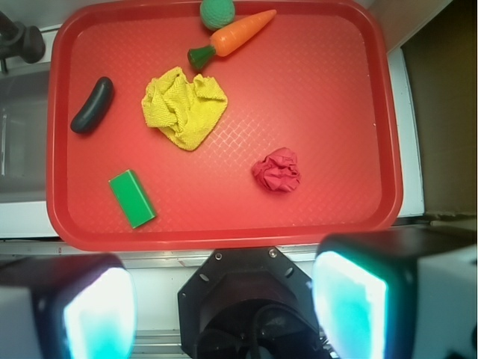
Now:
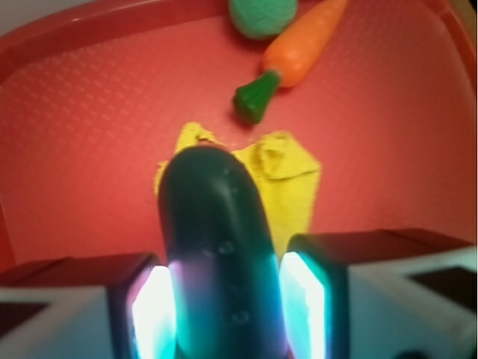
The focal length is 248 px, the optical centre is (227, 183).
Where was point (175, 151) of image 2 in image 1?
[157, 78]
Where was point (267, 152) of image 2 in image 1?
[196, 81]
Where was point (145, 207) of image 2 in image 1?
[136, 102]
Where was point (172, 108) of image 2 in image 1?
[162, 57]
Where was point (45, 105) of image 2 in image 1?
[102, 45]
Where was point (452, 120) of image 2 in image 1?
[334, 96]
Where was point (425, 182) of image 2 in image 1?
[299, 128]
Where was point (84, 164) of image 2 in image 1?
[113, 76]
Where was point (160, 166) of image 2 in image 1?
[148, 84]
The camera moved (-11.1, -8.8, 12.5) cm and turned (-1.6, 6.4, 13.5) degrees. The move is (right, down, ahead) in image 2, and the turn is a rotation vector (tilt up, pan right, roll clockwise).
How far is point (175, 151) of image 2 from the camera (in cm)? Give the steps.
Same point in image 1: (157, 78)
Lens distortion: small
Corrected for the turn = (157, 78) rotated by (1.6, -6.4, -13.5) degrees = (100, 89)
Shift in x = 100 − 175 = -75 px
Pixels from centre = 100 − 227 = -127 px
Depth = (focal length × move right − pixels from centre × move ahead) ÷ shift = (248 × (-11.1) − (-127) × 12.5) ÷ (-75) = (-2752.8 − (-1587.5)) ÷ (-75) = -1165.3 ÷ (-75) = 15.5 cm
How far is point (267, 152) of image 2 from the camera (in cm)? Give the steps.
Same point in image 1: (196, 81)
Lens distortion: small
Corrected for the turn = (196, 81) rotated by (1.6, -6.4, -13.5) degrees = (142, 84)
Shift in x = 142 − 267 = -125 px
Pixels from centre = 142 − 227 = -85 px
Depth = (focal length × move right − pixels from centre × move ahead) ÷ shift = (248 × (-11.1) − (-85) × 12.5) ÷ (-125) = (-2752.8 − (-1062.5)) ÷ (-125) = -1690.3 ÷ (-125) = 13.5 cm
